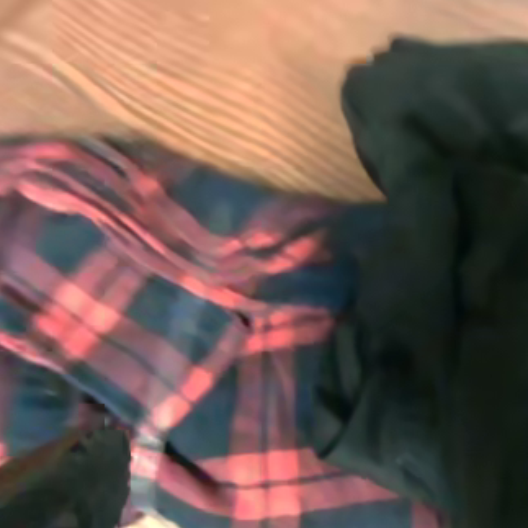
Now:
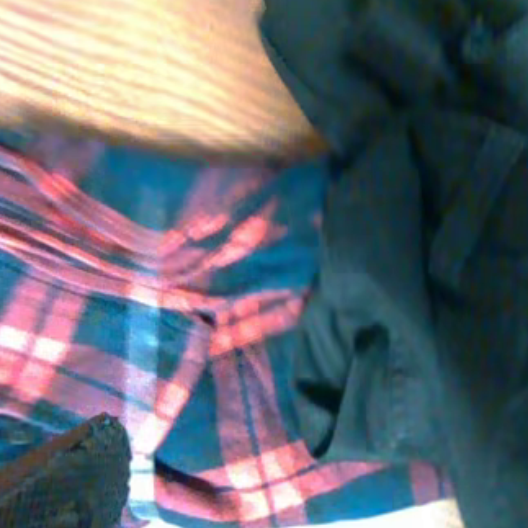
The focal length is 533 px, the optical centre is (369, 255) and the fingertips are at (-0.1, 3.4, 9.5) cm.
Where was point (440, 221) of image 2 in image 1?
[472, 249]
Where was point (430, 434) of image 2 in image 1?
[437, 464]
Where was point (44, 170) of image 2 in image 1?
[142, 173]
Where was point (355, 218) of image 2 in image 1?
[396, 241]
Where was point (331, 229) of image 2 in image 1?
[372, 252]
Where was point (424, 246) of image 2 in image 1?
[455, 271]
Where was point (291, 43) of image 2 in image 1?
[366, 102]
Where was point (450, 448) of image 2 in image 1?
[453, 478]
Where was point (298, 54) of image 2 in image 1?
[370, 112]
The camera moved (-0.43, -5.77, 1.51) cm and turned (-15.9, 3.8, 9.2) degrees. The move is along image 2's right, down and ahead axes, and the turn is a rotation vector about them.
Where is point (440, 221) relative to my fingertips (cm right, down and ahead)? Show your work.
In image 1: (472, 249)
Lens distortion: small
With the camera's turn undone = (472, 249) rotated by (15.9, -3.8, -9.2) degrees = (425, 84)
Shift in y = 84 - 221 = -137 px
Pixels from centre = 84 - 255 = -171 px
Depth = (focal length * move down - pixels from centre * move ahead) / shift = (533 * (-5.77) - (-171) * 1.51) / (-137) = (-3075.41 - (-258.21)) / (-137) = -2817.2 / (-137) = 20.6 cm
Right of the camera = (x - centre x) * depth / focal length = (440 - 369) * 20.6 / 533 = 2.7 cm
Down from the camera = (y - centre y) * depth / focal length = (221 - 255) * 20.6 / 533 = -1.3 cm
Offset = (right, down, depth) - fingertips = (2.7, -1.3, 20.6) - (-0.1, 3.4, 9.5) = (2.8, -4.7, 11.1) cm
Between the fingers? no
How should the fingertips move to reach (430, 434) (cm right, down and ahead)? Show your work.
In image 1: (437, 464)
Lens distortion: small
With the camera's turn undone = (437, 464) rotated by (15.9, -3.8, -9.2) degrees = (417, 296)
Shift in y = 296 - 434 = -138 px
Pixels from centre = 296 - 255 = 41 px
Depth = (focal length * move down - pixels from centre * move ahead) / shift = (533 * (-5.77) - 41 * 1.51) / (-138) = (-3075.41 - 61.91) / (-138) = -3137.32 / (-138) = 22.7 cm
Right of the camera = (x - centre x) * depth / focal length = (430 - 369) * 22.7 / 533 = 2.6 cm
Down from the camera = (y - centre y) * depth / focal length = (434 - 255) * 22.7 / 533 = 7.6 cm
Offset = (right, down, depth) - fingertips = (2.6, 7.6, 22.7) - (-0.1, 3.4, 9.5) = (2.7, 4.2, 13.2) cm
Between the fingers? no
